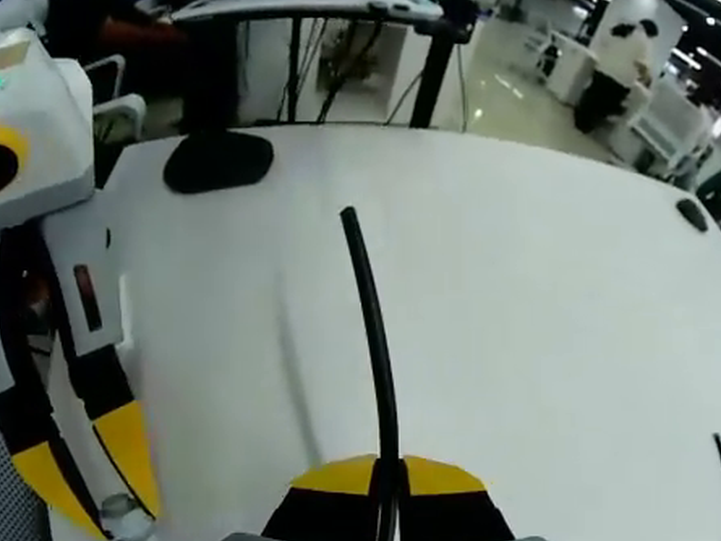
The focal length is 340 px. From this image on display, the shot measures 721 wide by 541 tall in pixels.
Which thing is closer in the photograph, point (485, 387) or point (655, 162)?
point (485, 387)

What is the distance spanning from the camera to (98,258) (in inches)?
4.11

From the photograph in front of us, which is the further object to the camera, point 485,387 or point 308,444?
point 485,387

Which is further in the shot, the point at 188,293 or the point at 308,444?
the point at 188,293

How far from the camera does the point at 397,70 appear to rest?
152.8 centimetres

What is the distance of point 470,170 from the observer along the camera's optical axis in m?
0.344

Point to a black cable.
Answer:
(370, 326)

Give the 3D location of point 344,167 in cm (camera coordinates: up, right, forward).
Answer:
(9.6, -1.6, 31.1)

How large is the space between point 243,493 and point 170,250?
173mm

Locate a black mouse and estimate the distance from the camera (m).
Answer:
[217, 164], 0.263 m

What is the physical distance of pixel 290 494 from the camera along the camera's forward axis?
0.072 m

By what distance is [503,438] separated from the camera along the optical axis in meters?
0.178

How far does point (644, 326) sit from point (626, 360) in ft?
0.210

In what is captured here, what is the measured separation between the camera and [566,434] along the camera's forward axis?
18.1 cm

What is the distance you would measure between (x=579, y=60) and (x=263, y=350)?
4.095 meters

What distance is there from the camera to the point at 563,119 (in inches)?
112.35

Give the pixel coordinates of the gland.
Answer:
(130, 527)

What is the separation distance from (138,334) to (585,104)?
3819mm

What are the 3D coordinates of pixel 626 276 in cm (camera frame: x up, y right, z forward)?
(-0.1, 28.9, 29.3)

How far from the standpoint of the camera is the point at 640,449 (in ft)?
0.573
